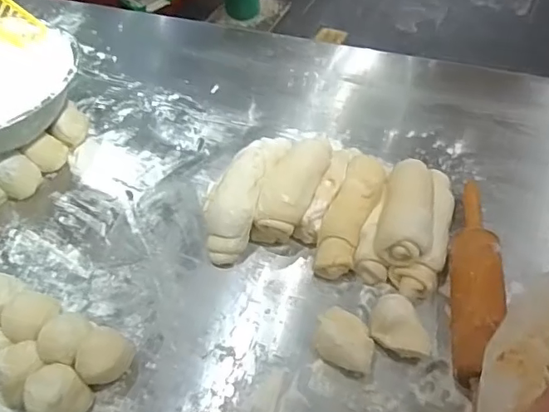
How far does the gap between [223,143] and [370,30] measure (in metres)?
1.751

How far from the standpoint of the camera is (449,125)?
30.38 inches

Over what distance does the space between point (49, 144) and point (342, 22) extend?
190.7cm

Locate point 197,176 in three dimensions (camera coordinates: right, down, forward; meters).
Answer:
(-0.104, -0.040, 0.730)

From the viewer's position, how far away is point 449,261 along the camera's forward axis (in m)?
0.611

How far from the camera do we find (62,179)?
751 mm

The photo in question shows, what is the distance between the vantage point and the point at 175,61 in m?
0.912

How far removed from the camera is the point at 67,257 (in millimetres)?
660

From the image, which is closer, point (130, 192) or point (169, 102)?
point (130, 192)

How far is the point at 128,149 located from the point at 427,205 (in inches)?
16.62

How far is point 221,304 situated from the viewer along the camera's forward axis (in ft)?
1.986

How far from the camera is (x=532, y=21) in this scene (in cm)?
227.8

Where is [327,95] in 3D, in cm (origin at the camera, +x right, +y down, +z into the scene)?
(8.1, -16.8, 82.2)

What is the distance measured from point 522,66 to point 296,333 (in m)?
1.837

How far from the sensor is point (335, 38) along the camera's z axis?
2235 mm

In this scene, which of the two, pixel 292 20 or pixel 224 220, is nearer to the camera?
pixel 224 220

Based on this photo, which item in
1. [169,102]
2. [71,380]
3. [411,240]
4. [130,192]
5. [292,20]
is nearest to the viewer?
[71,380]

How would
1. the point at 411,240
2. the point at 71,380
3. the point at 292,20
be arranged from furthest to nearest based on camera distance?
the point at 292,20 > the point at 411,240 > the point at 71,380

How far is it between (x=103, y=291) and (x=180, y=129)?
0.911 feet

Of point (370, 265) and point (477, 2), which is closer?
point (370, 265)

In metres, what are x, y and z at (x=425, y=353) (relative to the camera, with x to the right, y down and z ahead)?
(0.151, 0.147, 0.539)

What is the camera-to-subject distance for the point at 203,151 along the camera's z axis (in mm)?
763

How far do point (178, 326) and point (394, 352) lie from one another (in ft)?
0.763
